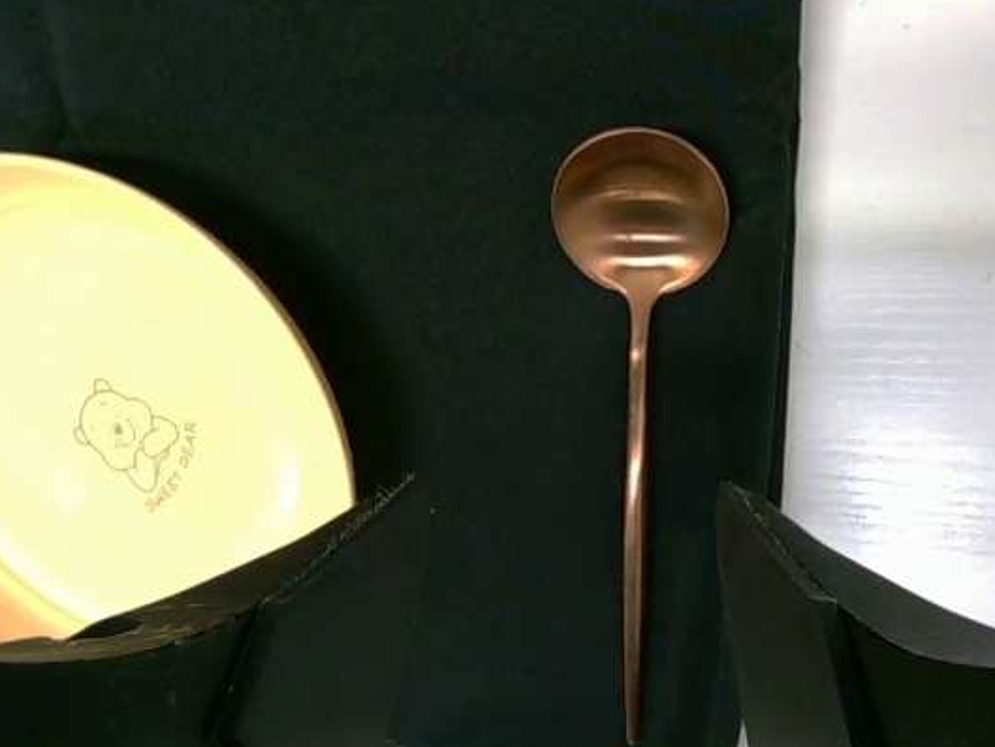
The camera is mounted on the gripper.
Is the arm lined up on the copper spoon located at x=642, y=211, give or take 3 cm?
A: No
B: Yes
B: Yes

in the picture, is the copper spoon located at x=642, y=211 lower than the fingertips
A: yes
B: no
B: no

